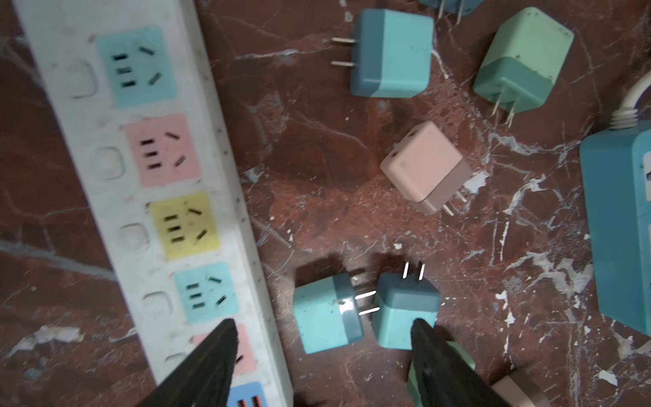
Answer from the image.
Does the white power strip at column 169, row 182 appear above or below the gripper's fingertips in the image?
above
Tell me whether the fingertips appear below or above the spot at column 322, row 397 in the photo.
above
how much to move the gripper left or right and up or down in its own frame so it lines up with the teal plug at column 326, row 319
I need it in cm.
0.1 cm right, then 5.1 cm down
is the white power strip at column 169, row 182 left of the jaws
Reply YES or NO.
YES
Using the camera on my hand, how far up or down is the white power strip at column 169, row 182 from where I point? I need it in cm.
3.7 cm up
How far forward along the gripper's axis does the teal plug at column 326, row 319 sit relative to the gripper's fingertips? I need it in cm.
4.4 cm
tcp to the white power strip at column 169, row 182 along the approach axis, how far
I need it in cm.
6.1 cm
